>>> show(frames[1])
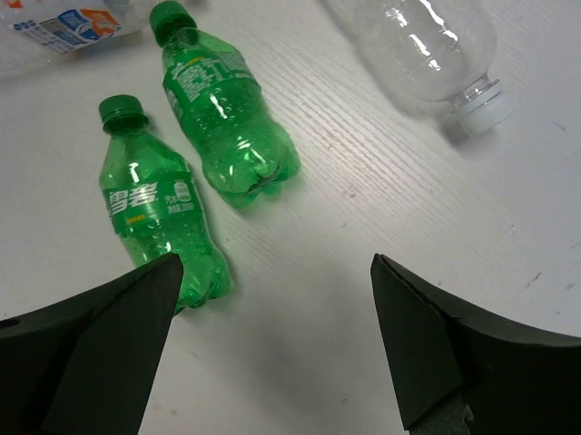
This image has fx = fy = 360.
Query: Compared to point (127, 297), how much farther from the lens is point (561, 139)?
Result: approximately 146 mm
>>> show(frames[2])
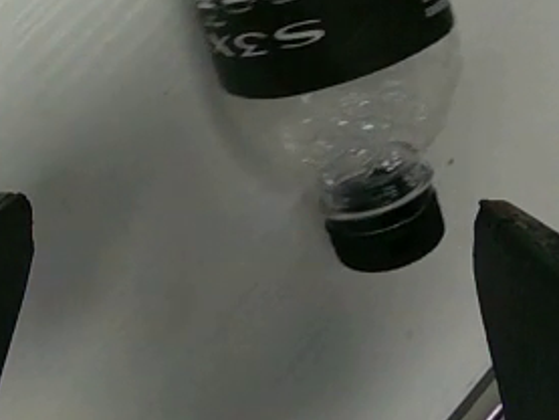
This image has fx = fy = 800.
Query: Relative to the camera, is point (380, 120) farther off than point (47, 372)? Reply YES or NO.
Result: NO
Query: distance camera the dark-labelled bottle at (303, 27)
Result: approximately 169 mm
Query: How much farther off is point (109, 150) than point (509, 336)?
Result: approximately 93 mm
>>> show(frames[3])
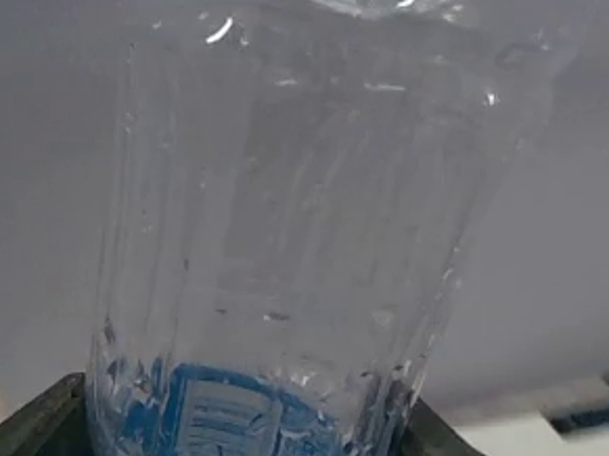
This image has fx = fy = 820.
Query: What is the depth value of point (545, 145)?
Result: approximately 674 mm
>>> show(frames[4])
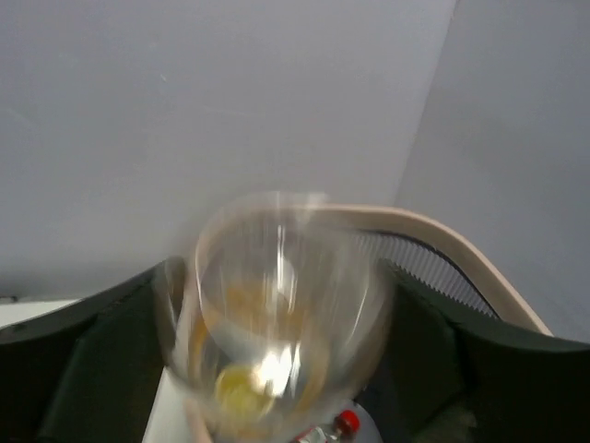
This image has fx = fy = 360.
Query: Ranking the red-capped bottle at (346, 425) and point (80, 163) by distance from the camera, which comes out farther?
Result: point (80, 163)
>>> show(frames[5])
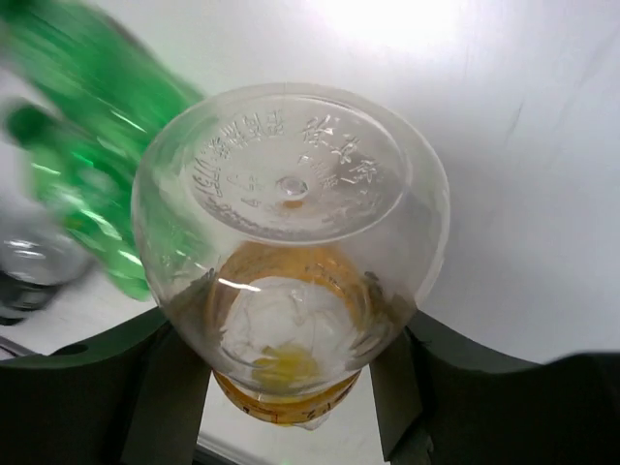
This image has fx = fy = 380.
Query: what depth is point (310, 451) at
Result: approximately 360 mm
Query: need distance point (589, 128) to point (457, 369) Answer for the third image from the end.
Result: approximately 261 mm
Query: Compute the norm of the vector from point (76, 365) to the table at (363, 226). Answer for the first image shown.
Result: approximately 215 mm
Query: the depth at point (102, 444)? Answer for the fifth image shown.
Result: approximately 64 mm
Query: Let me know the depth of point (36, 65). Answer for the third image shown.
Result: approximately 482 mm
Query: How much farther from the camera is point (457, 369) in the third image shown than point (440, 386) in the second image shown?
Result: 521 mm
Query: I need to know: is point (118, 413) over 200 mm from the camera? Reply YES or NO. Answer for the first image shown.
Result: NO
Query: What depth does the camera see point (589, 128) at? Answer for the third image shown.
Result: approximately 683 mm
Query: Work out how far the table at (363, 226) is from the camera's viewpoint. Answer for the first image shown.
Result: approximately 265 mm
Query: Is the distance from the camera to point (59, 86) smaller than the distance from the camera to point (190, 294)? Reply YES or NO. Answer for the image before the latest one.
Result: NO
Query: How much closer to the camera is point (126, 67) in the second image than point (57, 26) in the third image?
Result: 259 mm
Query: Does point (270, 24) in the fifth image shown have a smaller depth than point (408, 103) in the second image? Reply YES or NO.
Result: NO
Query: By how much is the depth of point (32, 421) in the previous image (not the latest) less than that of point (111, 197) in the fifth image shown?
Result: 187 mm
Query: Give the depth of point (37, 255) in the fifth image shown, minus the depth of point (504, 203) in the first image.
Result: 111 mm
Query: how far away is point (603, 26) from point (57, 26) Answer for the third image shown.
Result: approximately 396 mm
